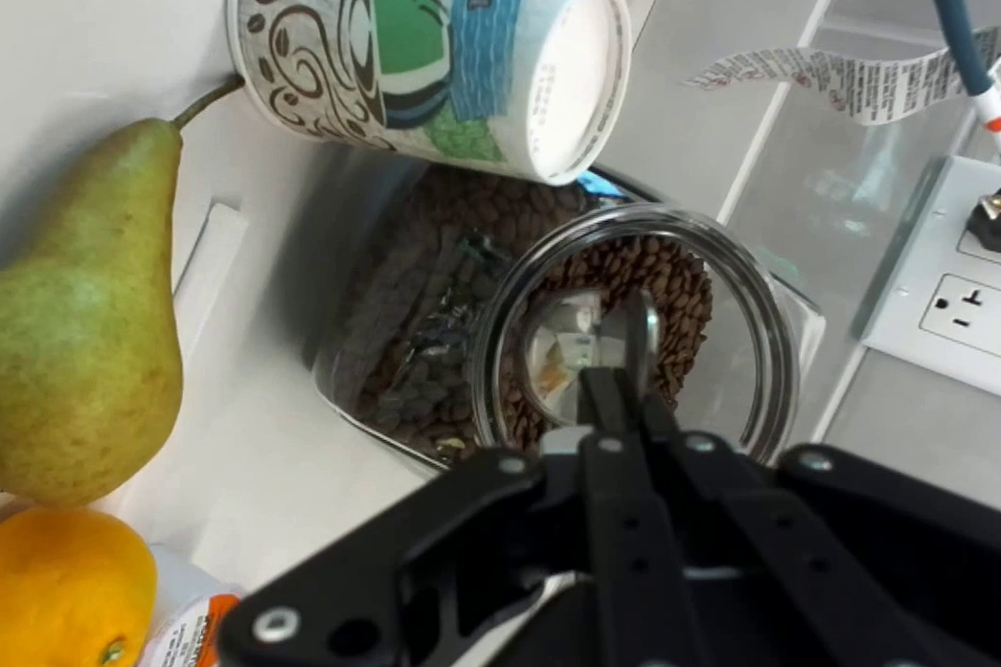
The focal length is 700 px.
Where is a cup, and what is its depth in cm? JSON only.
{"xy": [463, 75], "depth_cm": 20.2}
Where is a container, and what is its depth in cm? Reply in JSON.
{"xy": [501, 261], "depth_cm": 25.7}
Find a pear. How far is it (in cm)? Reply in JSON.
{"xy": [50, 368], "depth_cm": 17.7}
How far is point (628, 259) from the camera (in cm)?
34.5
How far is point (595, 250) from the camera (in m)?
0.322
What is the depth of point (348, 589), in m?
0.091
